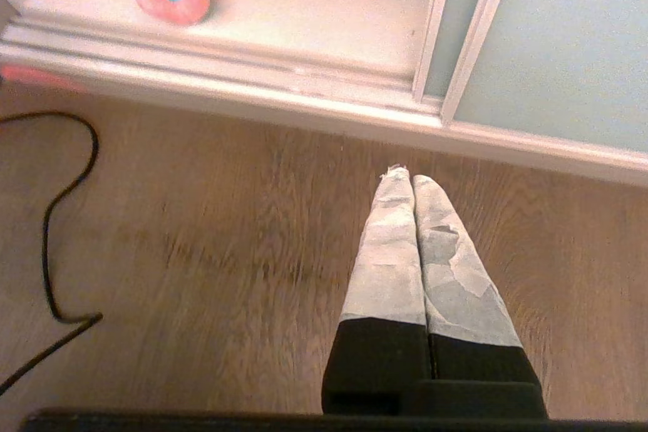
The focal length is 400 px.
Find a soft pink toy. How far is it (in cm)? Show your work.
Position in the image: (173, 0)
Endpoints: (138, 3), (209, 3)
Size in pixels = 209 - 138 = 71 px
True size ~ 10.8 cm
Depth = focal length * true size / size in pixels = 400 * 10.8 / 71 = 60.8 cm
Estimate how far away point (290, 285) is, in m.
0.65
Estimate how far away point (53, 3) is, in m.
0.71
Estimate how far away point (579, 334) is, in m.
0.65
